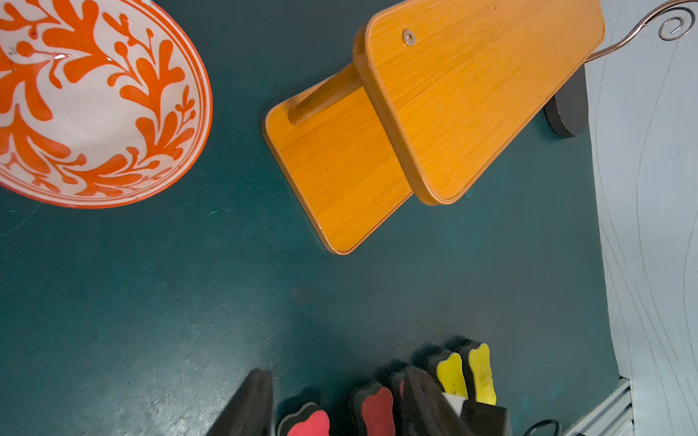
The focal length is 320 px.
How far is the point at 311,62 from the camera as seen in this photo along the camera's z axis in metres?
0.289

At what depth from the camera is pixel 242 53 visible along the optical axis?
0.836 ft

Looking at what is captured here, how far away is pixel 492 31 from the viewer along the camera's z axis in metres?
0.195

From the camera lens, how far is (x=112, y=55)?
189 mm

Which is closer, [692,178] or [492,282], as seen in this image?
[492,282]

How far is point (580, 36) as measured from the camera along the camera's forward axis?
0.265 metres

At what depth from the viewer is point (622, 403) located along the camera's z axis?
2.034ft

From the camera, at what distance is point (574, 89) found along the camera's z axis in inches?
21.49

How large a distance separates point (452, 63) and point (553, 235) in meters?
0.446

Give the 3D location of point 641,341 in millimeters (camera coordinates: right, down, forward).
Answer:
(537, 212, 618)

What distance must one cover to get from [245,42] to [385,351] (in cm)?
29.1

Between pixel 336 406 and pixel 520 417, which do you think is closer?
pixel 336 406

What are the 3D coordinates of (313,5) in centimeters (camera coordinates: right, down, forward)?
(-3.4, -18.6, 29.5)

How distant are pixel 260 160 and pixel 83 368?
17.0cm

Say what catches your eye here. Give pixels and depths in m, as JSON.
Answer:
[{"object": "orange two-tier shelf", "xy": [481, 69], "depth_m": 0.188}]

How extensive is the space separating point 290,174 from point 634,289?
2.286ft

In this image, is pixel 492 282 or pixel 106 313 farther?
pixel 492 282

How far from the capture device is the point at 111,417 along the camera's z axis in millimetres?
199
